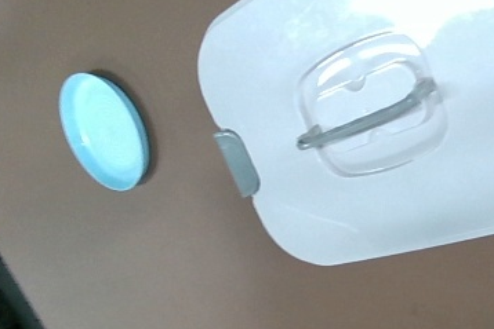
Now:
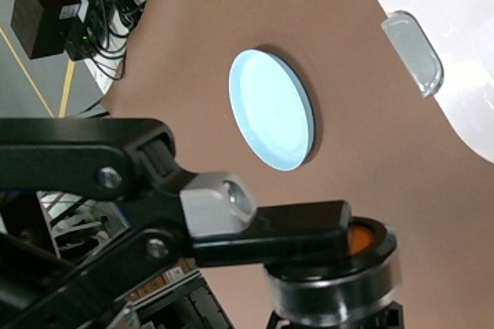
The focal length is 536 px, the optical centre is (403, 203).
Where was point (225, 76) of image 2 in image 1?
[57, 88]
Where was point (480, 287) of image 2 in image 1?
[288, 318]
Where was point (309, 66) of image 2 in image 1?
[149, 103]
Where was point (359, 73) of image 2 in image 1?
[197, 123]
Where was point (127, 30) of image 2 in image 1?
out of view
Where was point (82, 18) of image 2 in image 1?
out of view
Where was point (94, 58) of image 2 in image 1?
out of view
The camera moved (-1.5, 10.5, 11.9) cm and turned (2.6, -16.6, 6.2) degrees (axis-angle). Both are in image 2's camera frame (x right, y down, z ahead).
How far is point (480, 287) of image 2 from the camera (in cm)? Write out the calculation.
Match in image 1: (288, 318)
Lens distortion: small
Without the rotation = (288, 318) rotated by (-2.6, 16.6, -6.2) degrees = (459, 345)
Disparity in y = 345 − 287 = 58 px
Pixels from centre = 345 − 203 = 142 px
Depth = (focal length × move down − pixels from centre × move ahead) / disparity = (536 × 10.5 − 142 × 11.9) / 58 = (5628 − 1689.8) / 58 = 3938.2 / 58 = 67.9 cm
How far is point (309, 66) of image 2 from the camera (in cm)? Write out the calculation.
Match in image 1: (149, 103)
Lens distortion: small
Without the rotation = (149, 103) rotated by (-2.6, 16.6, -6.2) degrees = (314, 153)
Disparity in y = 153 − 66 = 87 px
Pixels from centre = 153 − 203 = -50 px
Depth = (focal length × move down − pixels from centre × move ahead) / disparity = (536 × 10.5 − (-50) × 11.9) / 87 = (5628 − (-595)) / 87 = 6223 / 87 = 71.5 cm
